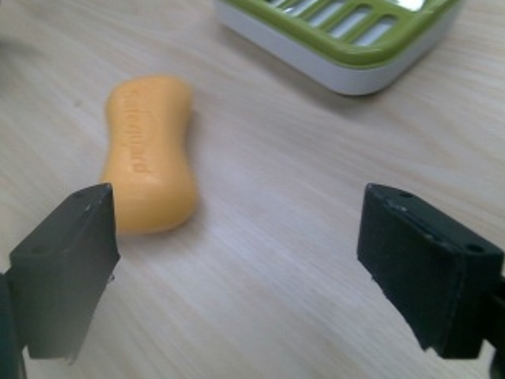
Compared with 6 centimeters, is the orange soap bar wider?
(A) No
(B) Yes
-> A
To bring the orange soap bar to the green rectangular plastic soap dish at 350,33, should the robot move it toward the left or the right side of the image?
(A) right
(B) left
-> A
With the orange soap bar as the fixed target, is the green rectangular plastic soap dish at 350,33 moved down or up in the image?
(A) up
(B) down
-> B
